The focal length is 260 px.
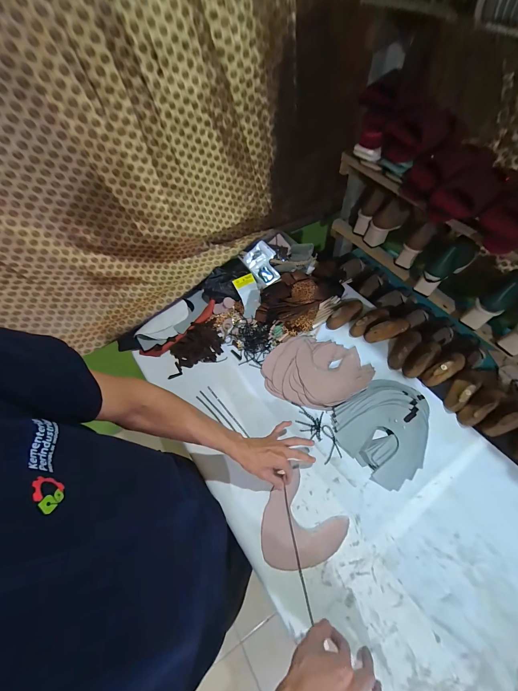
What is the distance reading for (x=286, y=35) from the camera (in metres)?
0.578

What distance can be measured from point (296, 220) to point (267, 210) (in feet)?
0.567

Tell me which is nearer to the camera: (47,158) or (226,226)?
(47,158)

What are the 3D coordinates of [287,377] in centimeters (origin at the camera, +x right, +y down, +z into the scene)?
(7.7, 8.6, 70.9)

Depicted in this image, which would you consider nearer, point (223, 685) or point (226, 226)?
point (226, 226)

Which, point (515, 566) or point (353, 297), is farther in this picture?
point (353, 297)

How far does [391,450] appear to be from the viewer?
0.578m

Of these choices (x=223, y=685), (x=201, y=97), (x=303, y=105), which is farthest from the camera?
(x=223, y=685)

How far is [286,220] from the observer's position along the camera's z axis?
102.6 cm

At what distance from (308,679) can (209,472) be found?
1.139ft

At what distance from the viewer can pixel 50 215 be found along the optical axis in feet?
1.934

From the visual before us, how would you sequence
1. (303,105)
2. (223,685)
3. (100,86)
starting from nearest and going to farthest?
1. (100,86)
2. (303,105)
3. (223,685)

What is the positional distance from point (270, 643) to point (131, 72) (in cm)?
175.6

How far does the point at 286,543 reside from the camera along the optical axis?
53.2 centimetres

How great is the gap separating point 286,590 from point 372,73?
114.4 centimetres

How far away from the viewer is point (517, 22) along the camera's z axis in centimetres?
36.0

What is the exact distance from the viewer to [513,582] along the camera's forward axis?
0.485 meters

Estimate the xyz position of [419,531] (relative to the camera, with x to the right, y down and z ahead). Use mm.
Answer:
(331, 382, 532)

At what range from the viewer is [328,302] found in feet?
2.626

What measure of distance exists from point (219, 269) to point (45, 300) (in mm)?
492

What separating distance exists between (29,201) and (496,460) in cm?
117.1

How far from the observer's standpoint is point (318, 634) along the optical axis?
0.422m

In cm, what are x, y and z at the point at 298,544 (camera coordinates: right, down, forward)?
(8.0, 40.8, 53.0)
